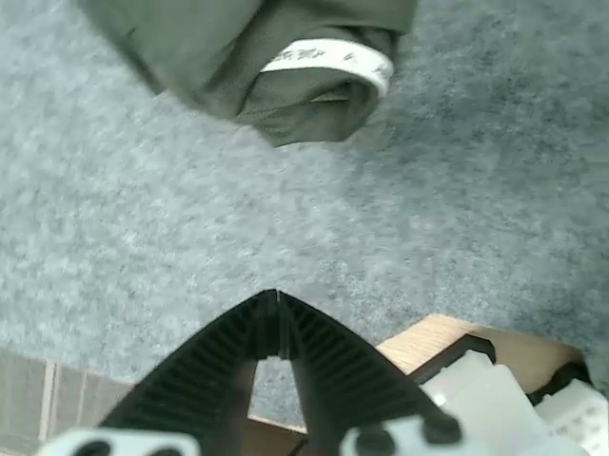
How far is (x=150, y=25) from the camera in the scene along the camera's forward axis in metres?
0.146

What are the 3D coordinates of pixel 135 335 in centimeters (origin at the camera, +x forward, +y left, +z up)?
(23.0, 9.0, -5.7)

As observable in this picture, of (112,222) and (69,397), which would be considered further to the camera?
(69,397)

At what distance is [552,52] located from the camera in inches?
6.78

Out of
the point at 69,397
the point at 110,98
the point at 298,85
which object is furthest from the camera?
the point at 69,397

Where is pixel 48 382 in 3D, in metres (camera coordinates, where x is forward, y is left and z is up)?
(1.134, 0.672, -0.404)

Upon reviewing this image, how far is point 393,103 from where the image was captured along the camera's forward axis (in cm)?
18.3

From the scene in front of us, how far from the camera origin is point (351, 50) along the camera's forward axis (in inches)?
6.20

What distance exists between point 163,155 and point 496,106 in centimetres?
14.7

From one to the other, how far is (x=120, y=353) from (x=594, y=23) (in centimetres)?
26.9

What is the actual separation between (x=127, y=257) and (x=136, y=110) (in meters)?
0.073

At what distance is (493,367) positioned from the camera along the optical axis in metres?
0.211

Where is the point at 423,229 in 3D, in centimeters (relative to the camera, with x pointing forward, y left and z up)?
(19.7, -5.6, 0.0)

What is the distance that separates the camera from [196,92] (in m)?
0.160

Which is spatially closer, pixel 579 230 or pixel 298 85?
pixel 298 85

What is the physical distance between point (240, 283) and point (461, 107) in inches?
5.14

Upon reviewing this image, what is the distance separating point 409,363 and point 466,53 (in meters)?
0.152

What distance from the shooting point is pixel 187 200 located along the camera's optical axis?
0.204 metres

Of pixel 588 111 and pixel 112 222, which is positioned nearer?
pixel 588 111

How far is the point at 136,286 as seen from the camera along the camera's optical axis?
0.725 ft

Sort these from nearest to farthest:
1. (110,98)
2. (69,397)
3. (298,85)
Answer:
1. (298,85)
2. (110,98)
3. (69,397)

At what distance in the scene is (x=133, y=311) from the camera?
226mm

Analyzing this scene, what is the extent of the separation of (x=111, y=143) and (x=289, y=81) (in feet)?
0.293
